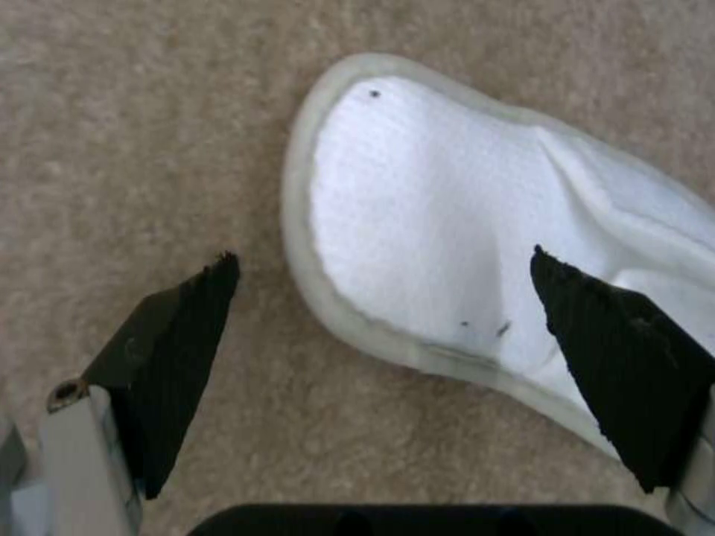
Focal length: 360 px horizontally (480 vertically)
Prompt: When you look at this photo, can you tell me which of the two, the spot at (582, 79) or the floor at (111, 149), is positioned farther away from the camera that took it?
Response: spot at (582, 79)

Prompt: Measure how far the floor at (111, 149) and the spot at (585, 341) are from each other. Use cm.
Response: 14.7

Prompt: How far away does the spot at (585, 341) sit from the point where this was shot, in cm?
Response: 10.0

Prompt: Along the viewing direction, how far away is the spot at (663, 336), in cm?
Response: 8.0

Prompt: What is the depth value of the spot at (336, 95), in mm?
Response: 124

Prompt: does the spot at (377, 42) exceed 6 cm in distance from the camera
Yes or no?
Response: yes

